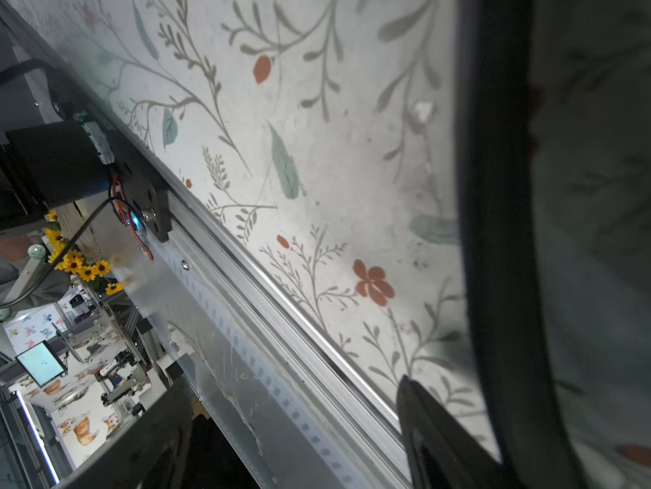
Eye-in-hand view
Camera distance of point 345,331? 134 mm
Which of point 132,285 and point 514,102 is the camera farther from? point 132,285
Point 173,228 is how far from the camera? 223 mm
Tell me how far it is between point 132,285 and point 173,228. 401 mm
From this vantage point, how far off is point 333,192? 102 mm
